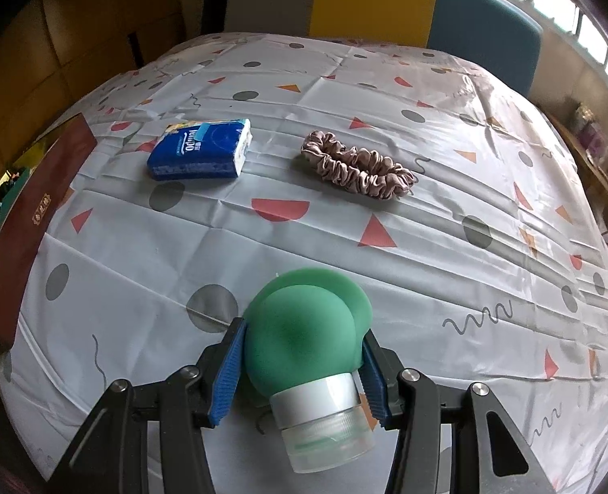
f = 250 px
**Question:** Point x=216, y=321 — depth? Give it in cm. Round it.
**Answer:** 12 cm

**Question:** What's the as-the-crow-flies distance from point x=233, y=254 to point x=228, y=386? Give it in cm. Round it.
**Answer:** 8 cm

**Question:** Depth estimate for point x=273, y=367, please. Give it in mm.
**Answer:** 87 mm

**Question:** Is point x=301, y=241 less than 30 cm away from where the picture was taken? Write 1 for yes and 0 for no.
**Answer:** 1

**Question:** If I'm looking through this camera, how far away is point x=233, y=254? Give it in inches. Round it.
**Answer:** 6 in

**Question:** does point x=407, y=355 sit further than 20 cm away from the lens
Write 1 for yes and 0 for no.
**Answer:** 0

